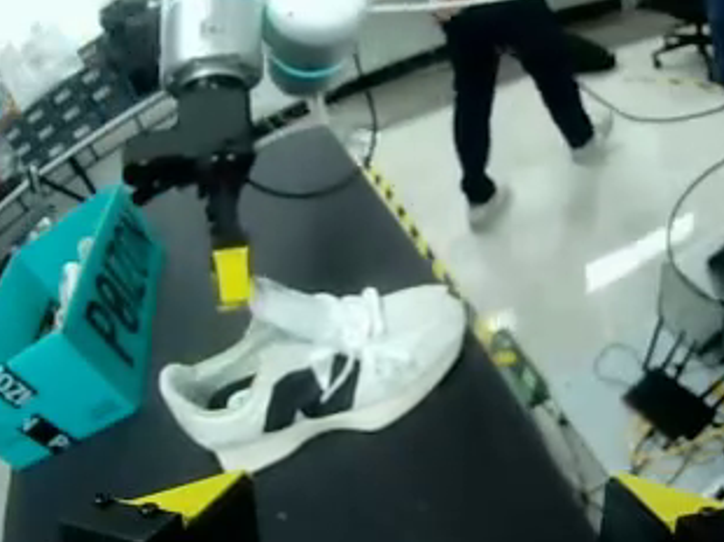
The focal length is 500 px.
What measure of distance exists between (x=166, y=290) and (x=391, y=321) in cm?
46.8

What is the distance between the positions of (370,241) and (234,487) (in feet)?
1.863

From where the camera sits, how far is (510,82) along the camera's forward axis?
111.60 inches

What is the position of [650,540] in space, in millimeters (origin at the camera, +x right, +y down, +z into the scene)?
(54, 53, 73)

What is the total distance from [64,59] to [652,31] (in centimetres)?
404.0

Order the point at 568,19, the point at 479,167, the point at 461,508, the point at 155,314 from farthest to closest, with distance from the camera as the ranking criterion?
the point at 568,19 → the point at 479,167 → the point at 155,314 → the point at 461,508

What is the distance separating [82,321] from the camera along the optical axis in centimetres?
53.3

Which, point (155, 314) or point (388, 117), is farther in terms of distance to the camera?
point (388, 117)

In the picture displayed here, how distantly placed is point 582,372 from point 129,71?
2765mm

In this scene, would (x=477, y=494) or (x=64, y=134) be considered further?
(x=64, y=134)

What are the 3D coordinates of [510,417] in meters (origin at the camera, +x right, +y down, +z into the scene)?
(0.125, 0.125, 0.396)

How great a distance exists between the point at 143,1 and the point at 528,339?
2636mm

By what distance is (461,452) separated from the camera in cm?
38.9

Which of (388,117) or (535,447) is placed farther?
(388,117)

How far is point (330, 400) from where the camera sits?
0.420 m

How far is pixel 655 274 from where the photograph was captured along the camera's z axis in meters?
1.394

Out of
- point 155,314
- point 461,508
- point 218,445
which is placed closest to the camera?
point 461,508

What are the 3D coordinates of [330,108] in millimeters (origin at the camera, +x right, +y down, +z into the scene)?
(-240, -1132, 3329)

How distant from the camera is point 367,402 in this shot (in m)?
0.428

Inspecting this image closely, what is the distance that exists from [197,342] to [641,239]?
4.957ft

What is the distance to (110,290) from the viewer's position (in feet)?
2.063

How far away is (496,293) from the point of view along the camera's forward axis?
5.235ft

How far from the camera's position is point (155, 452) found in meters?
0.515
